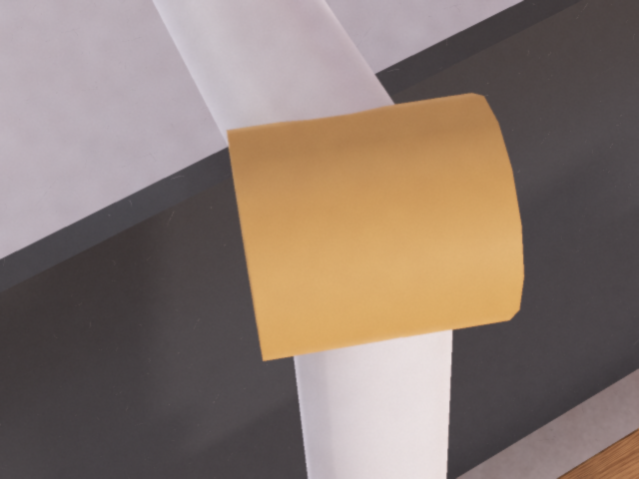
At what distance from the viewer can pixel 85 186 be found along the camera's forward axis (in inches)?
78.15

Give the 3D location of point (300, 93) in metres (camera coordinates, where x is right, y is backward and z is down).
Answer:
(-0.007, -0.438, -0.055)

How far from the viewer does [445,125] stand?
409mm

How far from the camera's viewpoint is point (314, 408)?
1.597ft

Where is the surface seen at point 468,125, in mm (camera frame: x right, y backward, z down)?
(52, -408, -40)

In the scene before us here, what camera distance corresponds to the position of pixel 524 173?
0.946 metres

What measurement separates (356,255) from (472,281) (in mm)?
42

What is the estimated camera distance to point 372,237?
39.4 cm

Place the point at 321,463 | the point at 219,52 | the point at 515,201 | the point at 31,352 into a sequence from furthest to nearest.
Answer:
1. the point at 31,352
2. the point at 321,463
3. the point at 219,52
4. the point at 515,201

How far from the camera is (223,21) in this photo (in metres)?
0.475

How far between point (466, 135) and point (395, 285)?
5.8 cm

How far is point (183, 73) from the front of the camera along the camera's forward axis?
6.872 ft

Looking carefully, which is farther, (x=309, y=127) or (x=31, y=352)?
(x=31, y=352)

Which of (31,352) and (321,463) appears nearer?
(321,463)

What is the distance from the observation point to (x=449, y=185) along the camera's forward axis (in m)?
0.397

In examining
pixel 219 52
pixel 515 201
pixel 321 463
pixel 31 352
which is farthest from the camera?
pixel 31 352

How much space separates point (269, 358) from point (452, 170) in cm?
9.8

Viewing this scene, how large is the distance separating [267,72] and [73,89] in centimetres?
169.5

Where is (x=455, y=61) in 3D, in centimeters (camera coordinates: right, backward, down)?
(8.7, -74.4, -11.3)

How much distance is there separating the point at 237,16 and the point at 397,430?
180 mm

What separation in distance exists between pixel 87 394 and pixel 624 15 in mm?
464

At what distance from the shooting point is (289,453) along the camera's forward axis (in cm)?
120.2

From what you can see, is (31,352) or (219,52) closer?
(219,52)
